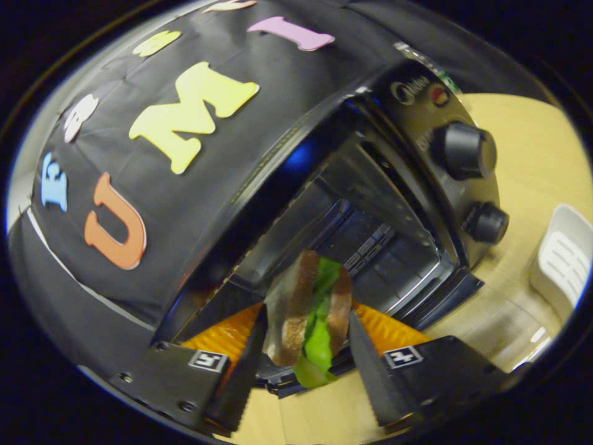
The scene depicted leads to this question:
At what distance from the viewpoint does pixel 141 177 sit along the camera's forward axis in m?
0.431

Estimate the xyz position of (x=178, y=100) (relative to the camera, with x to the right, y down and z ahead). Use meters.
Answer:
(-0.344, -0.406, 0.389)

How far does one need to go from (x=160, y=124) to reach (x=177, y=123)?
0.196 feet

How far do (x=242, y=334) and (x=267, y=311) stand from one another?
1.65 inches

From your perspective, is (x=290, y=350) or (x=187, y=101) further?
(x=187, y=101)

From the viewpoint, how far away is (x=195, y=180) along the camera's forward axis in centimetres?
47.1

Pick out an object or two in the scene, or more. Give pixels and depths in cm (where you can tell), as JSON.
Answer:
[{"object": "sandwich", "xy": [310, 316], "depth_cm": 10.6}, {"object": "electric oven", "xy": [371, 228]}]

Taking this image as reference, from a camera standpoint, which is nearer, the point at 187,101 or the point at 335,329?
the point at 335,329

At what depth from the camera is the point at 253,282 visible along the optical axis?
435 millimetres

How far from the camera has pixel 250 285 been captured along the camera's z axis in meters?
0.431

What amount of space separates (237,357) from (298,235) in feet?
1.354

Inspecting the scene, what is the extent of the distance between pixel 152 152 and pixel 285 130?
389mm

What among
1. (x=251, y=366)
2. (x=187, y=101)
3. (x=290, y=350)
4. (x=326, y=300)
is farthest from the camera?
(x=187, y=101)

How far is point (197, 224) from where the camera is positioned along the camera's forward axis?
1.656ft

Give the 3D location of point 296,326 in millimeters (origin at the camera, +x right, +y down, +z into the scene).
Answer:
(0, 68, 100)

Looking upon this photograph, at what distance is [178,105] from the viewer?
0.395m

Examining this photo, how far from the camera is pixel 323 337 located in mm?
99

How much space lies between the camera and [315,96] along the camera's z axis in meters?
0.439
